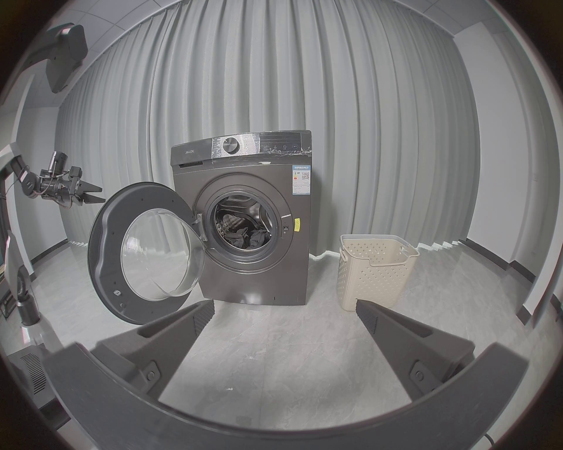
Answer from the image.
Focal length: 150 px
[request] What depth would a depth sensor at the camera report for the clothes at column 247, row 238?
A) 27.2 cm
B) 83.0 cm
C) 47.5 cm
[reply] B) 83.0 cm
[request] Can you tell how far the point at column 282, row 124 is from the camera?
A) 60.4 cm
B) 93.6 cm
C) 145.2 cm
[reply] B) 93.6 cm
[request] If you measured straight from the point at column 282, row 124 to the point at column 351, row 270 with a ruler, what would you get?
A) 276.5 cm
B) 166.2 cm
C) 99.8 cm
[reply] C) 99.8 cm
[request] If I'm looking through this camera, how far away is the point at column 397, row 189?
A) 220.4 cm
B) 106.4 cm
C) 51.3 cm
[reply] B) 106.4 cm
[request] is the point at column 351, row 270 closer than 30 cm to the camera
A) Yes
B) No
[reply] B) No
[request] Tell me the distance between the camera and the point at column 321, row 264.
A) 27.7 cm
B) 115.3 cm
C) 56.5 cm
[reply] B) 115.3 cm
